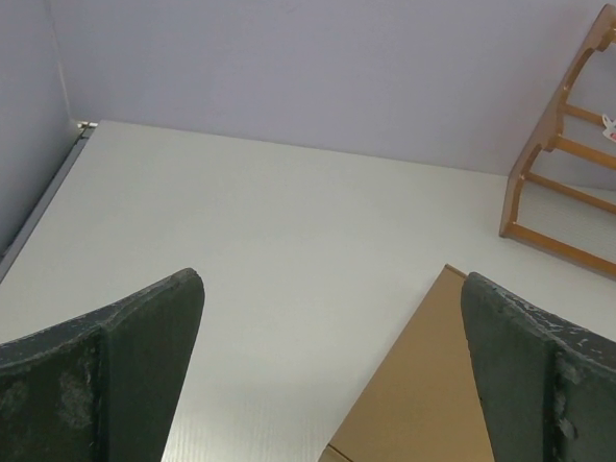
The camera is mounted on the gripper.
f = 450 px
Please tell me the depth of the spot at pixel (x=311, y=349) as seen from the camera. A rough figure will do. 49 cm
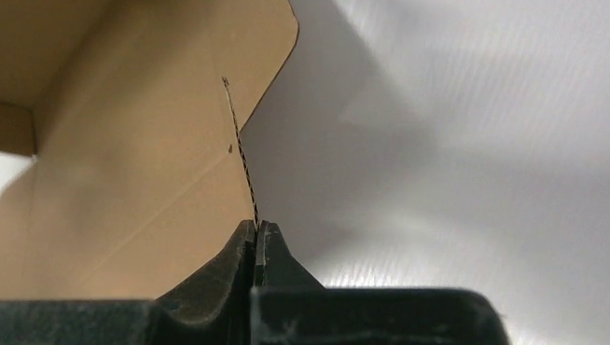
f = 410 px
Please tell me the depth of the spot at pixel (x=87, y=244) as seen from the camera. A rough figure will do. 29 cm
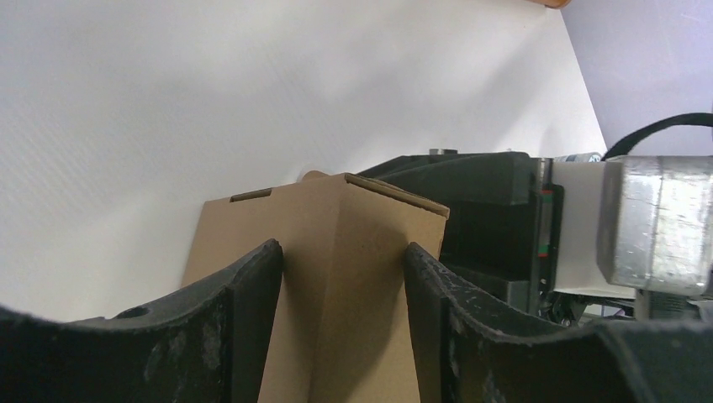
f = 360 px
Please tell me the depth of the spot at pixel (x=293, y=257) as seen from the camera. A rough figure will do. 14 cm
